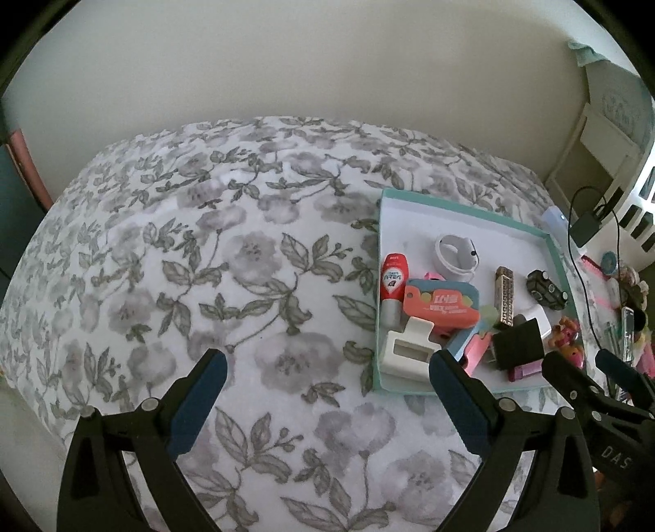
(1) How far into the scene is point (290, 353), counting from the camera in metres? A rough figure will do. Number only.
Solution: 0.22
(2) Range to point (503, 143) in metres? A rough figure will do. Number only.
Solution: 0.45
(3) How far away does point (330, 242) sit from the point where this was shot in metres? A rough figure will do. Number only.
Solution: 0.29
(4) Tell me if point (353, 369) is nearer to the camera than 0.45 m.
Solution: yep
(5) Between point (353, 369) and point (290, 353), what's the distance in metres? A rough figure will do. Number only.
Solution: 0.06
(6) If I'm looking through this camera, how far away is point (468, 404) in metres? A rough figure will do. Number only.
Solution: 0.07
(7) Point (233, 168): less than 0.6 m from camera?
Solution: yep
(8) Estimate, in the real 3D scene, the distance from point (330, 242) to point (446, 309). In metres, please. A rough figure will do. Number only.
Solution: 0.15
